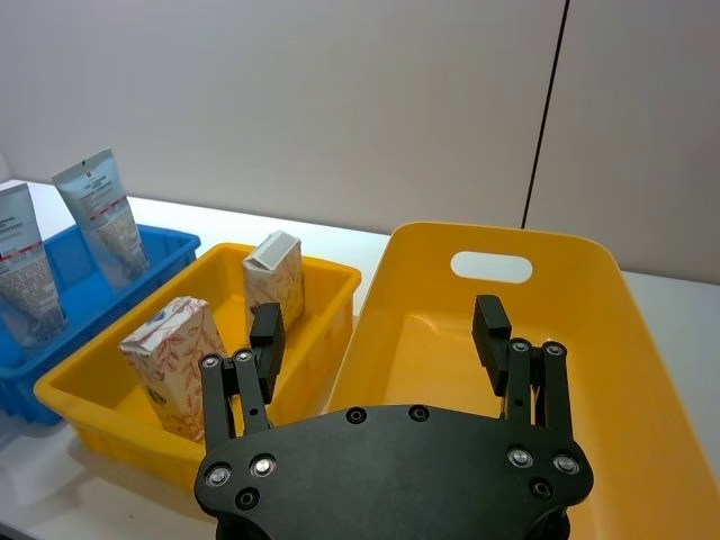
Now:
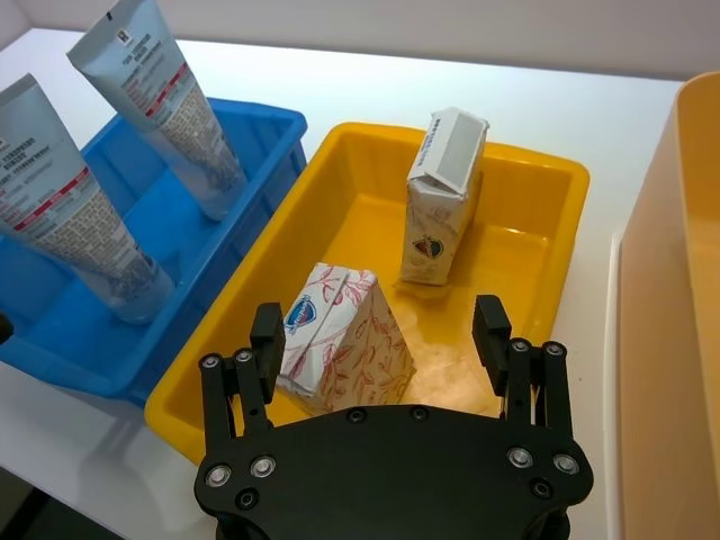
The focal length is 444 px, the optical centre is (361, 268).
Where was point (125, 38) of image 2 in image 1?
[89, 176]
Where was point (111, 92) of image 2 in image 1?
[72, 202]
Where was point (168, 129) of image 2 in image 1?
[102, 231]
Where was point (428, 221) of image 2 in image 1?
[255, 289]
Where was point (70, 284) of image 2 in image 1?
out of view
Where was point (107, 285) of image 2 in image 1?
[26, 326]
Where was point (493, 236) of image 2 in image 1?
[316, 321]
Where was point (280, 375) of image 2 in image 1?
[134, 343]
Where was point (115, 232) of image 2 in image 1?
[47, 285]
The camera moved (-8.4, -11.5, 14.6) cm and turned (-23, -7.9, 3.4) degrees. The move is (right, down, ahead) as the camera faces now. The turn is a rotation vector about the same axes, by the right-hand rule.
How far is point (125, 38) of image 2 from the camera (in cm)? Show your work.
Match in image 1: (89, 176)
Lens distortion: small
Without the rotation = (89, 176) rotated by (23, 7.9, -3.4) degrees = (119, -5)
Parallax in y = -5 - 38 = -43 px
Pixels from centre = -5 - 268 = -273 px
Depth = (focal length × move down - pixels from centre × move ahead) / parallax = (444 × (-11.5) - (-273) × 14.6) / (-43) = (-5106 - (-3985.8)) / (-43) = -1120.2 / (-43) = 26.1 cm
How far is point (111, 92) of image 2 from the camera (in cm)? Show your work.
Match in image 1: (72, 202)
Lens distortion: small
Without the rotation = (72, 202) rotated by (23, 7.9, -3.4) degrees = (111, 29)
Parallax in y = 29 - 92 = -63 px
Pixels from centre = 29 - 268 = -239 px
Depth = (focal length × move down - pixels from centre × move ahead) / parallax = (444 × (-11.5) - (-239) × 14.6) / (-63) = (-5106 - (-3489.4)) / (-63) = -1616.6 / (-63) = 25.7 cm
